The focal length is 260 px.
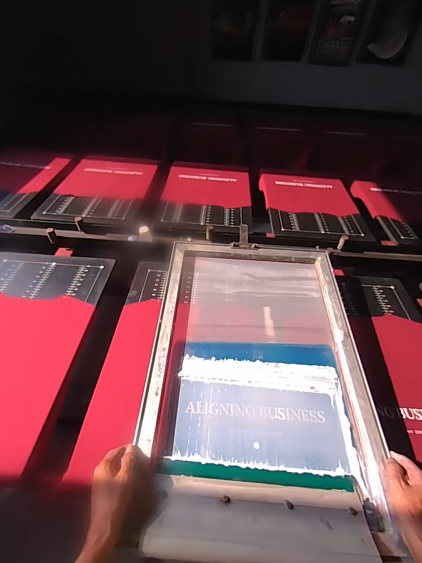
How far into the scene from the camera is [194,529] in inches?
15.46

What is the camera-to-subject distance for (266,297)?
76.3 cm

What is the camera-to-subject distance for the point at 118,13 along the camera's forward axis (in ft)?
4.522

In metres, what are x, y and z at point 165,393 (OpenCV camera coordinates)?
(-0.096, 0.236, 0.548)

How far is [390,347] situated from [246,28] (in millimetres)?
2157

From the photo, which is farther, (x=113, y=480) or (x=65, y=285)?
(x=65, y=285)

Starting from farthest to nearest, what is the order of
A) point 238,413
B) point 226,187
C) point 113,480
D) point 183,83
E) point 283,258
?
point 183,83 > point 226,187 > point 283,258 > point 238,413 > point 113,480

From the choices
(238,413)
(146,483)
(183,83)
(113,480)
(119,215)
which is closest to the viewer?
(113,480)

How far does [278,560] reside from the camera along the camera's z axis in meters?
0.375

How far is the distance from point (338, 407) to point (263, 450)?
18.5 cm

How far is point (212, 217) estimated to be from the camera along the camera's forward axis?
1.055 m

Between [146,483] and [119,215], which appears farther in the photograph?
[119,215]

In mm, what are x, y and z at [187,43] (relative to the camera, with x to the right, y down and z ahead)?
(-135, -1363, 1497)

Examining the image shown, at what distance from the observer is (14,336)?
66.9cm

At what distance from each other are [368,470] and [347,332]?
271 mm

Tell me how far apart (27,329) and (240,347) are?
55.8 centimetres

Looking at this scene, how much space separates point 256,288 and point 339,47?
2.115 metres

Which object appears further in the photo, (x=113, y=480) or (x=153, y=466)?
(x=153, y=466)

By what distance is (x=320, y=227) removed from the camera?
1033 millimetres

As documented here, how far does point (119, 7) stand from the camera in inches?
53.57

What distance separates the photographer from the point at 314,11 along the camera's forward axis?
166.2 cm

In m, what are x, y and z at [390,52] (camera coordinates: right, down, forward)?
(1.219, -1.551, 1.769)

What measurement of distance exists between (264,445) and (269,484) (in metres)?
0.061
